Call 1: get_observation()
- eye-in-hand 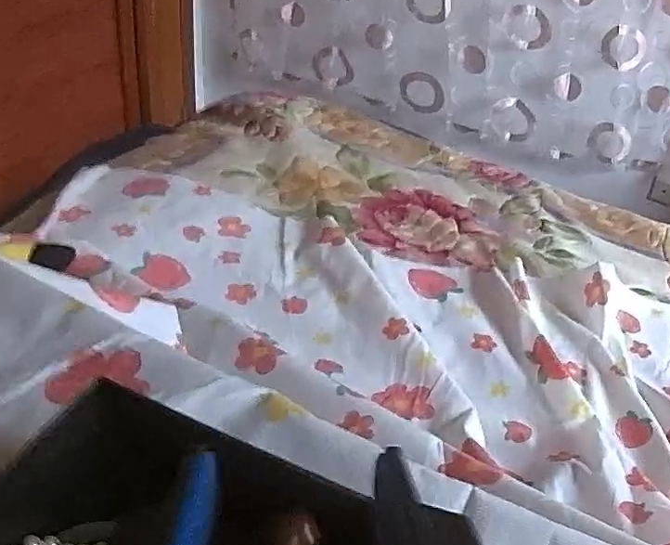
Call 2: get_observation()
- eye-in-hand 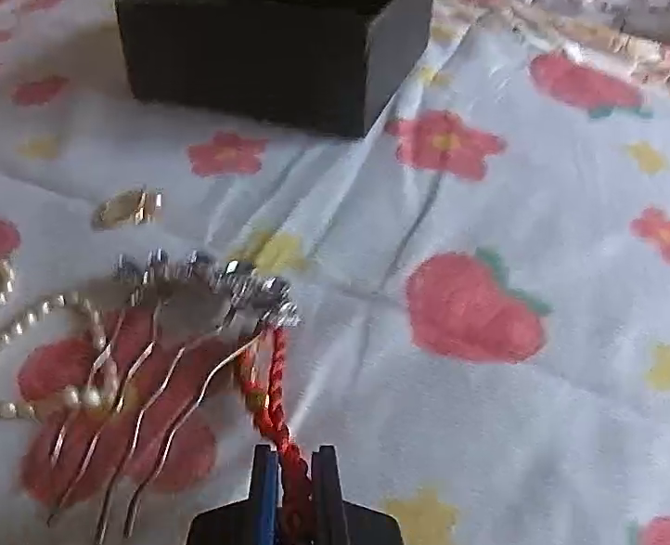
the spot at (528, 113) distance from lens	28.2 centimetres
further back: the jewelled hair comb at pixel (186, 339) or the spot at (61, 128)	the spot at (61, 128)
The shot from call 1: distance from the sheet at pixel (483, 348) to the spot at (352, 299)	18.8 centimetres
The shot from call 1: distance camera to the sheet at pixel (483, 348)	71.2 centimetres
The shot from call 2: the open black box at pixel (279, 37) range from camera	22.3 centimetres
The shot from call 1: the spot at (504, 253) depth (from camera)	91.4 centimetres
